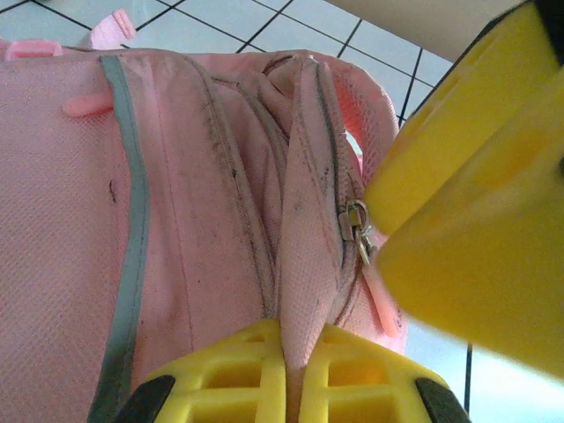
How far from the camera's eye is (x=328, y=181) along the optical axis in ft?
0.300

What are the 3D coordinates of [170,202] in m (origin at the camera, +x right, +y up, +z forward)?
(-0.044, 0.004, 0.139)

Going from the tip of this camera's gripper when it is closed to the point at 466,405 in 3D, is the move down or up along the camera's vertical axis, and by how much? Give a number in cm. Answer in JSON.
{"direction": "down", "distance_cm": 9.7}

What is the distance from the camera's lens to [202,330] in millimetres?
113

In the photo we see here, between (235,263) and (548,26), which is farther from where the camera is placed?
(235,263)

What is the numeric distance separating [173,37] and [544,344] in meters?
0.421

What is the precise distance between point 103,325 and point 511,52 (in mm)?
154

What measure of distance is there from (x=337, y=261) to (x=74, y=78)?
0.612 feet

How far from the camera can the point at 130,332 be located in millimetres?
124

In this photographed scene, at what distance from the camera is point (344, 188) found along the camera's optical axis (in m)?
0.094

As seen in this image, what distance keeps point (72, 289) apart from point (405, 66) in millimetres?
483

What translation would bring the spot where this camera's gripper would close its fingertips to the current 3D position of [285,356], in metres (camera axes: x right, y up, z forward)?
(0.000, 0.003, -0.019)

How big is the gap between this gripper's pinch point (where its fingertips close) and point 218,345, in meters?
0.023

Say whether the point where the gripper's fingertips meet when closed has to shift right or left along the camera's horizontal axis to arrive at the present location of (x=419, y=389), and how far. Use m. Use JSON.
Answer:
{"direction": "right", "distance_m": 0.023}

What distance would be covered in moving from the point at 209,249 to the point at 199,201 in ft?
0.069

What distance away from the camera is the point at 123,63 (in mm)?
186

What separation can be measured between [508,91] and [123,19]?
38.9 centimetres

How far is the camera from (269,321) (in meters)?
0.089

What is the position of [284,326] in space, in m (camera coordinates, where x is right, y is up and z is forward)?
(0.001, -0.025, 0.076)

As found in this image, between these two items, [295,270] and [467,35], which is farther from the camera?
[467,35]

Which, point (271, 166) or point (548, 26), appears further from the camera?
point (271, 166)

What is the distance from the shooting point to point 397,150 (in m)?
0.099

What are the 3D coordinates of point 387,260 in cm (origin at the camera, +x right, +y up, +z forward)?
(1.9, -0.8, 6.1)

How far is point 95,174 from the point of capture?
0.159m

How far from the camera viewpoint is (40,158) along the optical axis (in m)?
0.160

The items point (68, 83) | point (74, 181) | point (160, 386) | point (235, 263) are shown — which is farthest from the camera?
point (68, 83)

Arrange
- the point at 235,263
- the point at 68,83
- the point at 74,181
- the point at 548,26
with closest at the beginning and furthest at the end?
the point at 548,26 → the point at 235,263 → the point at 74,181 → the point at 68,83
